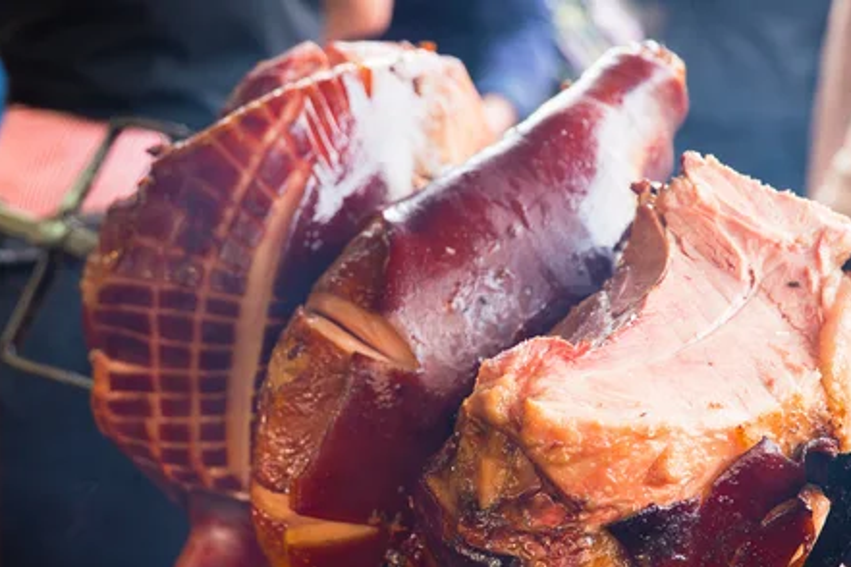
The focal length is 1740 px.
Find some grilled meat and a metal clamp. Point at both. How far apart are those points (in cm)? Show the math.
Grilled meat: pixel (431, 357), depth ≈ 97.1 cm
Metal clamp: pixel (51, 247), depth ≈ 130.1 cm
Gap across the image ≈ 30.7 cm
Depth gap = 130.1 − 97.1 = 33.0 cm
Total distance = √(gap across the image² + depth gap²) = √(30.7² + 33.0²) = 45.1 cm
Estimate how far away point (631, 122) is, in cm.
108.2
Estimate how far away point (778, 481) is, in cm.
87.3
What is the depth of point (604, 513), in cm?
86.2
